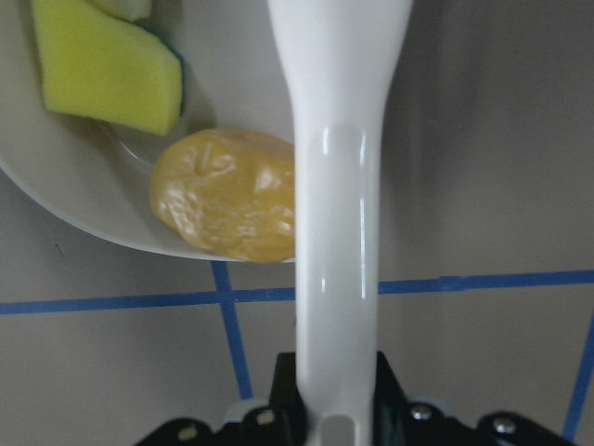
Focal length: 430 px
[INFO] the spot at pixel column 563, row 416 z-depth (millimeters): 313
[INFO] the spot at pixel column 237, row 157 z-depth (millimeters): 187
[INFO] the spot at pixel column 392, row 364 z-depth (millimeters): 301
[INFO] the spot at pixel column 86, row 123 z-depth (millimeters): 224
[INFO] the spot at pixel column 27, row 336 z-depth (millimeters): 312
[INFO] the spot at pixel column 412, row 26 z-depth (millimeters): 205
